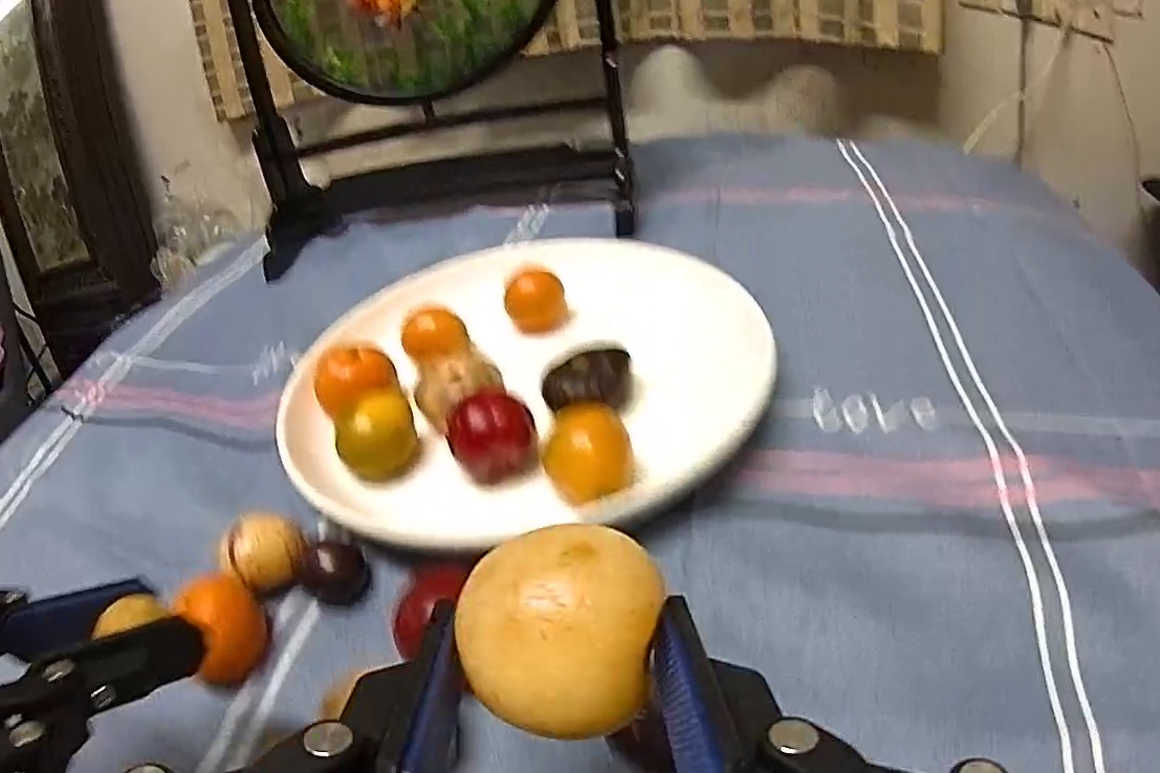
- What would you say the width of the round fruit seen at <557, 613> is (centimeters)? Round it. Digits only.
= 3
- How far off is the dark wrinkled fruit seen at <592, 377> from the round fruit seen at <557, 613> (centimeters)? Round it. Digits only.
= 21
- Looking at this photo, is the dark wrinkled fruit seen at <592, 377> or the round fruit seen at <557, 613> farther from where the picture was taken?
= dark wrinkled fruit
